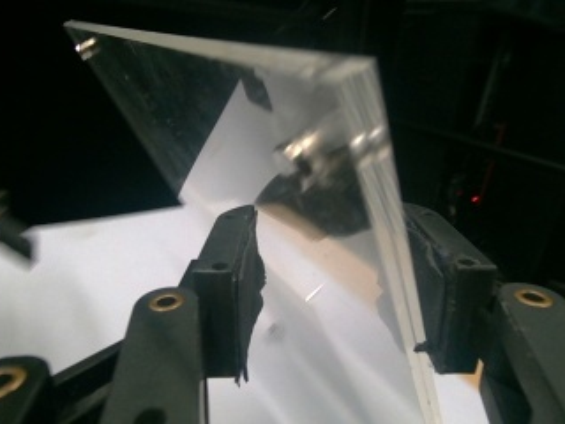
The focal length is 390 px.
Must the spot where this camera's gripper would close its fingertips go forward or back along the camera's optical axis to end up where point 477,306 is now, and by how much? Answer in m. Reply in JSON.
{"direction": "back", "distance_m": 0.041}

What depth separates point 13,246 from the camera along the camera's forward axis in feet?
0.948

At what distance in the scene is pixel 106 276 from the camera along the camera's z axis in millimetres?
486

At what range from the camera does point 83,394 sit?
2.45 inches

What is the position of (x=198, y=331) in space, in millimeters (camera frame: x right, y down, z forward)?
(-13, 19, 61)

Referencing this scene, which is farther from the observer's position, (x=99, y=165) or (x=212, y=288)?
(x=99, y=165)

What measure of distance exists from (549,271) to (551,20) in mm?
1104

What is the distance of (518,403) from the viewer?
2.47 inches

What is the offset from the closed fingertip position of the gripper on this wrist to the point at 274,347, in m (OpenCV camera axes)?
(-0.019, 0.135, 0.290)

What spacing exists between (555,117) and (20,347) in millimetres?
1871

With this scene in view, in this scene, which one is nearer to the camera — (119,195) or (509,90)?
(119,195)

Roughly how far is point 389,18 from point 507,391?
1.730 m

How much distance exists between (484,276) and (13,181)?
992 millimetres

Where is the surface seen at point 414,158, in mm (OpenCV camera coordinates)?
(579, -237, 1675)

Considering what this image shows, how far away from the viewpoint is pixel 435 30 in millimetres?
1520

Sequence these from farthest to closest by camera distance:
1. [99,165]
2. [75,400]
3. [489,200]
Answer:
[489,200], [99,165], [75,400]

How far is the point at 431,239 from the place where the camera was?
0.080 meters

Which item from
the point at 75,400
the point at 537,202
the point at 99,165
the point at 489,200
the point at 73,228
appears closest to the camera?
the point at 75,400

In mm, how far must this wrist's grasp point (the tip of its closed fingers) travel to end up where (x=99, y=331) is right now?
368

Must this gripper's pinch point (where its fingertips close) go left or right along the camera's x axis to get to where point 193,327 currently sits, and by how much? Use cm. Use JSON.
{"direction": "left", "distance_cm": 2.5}

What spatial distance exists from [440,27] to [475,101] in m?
0.341

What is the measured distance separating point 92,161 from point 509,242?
5.724ft

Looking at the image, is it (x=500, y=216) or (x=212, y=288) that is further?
(x=500, y=216)

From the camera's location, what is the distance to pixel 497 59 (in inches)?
60.78

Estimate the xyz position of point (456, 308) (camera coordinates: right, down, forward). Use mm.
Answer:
(33, 18, 72)

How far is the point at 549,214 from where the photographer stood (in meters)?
1.564

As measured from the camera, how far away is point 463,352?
0.075 m
